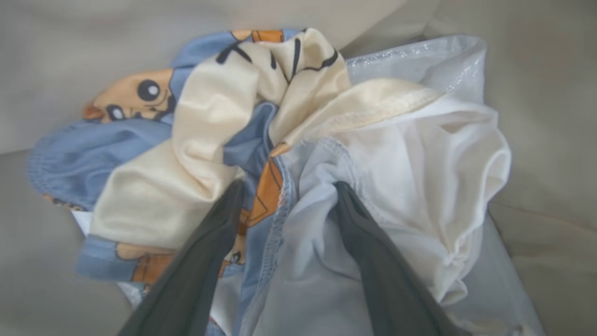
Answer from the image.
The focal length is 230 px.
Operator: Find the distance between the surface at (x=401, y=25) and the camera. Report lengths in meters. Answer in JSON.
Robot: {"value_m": 0.197}
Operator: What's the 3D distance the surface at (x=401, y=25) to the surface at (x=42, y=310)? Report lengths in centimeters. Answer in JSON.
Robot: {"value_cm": 33.0}
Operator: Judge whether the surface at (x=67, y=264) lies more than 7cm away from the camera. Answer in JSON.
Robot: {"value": true}
